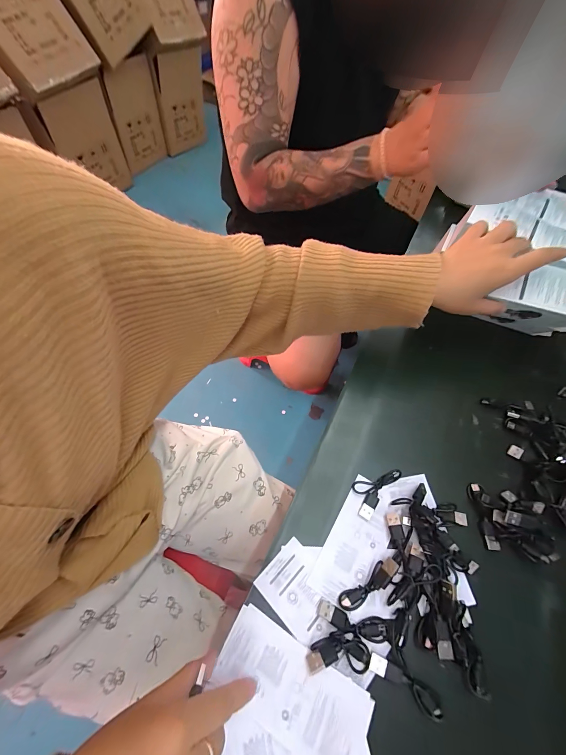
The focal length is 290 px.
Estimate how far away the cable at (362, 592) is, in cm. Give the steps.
Edge pixels: (341, 609), (397, 562)
Physical size ≈ 6.8 cm
Size in pixels = √((397 − 341)² + (609 − 562)²) = 73 px
Depth = focal length × physical size ÷ size in pixels = 290 × 6.8 ÷ 73 = 27.0 cm
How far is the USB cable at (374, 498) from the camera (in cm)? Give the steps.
Edge pixels: (399, 469), (363, 519)
Physical size ≈ 6.6 cm
Size in pixels = √((399 − 363)² + (519 − 469)²) = 62 px
Depth = focal length × physical size ÷ size in pixels = 290 × 6.6 ÷ 62 = 30.9 cm
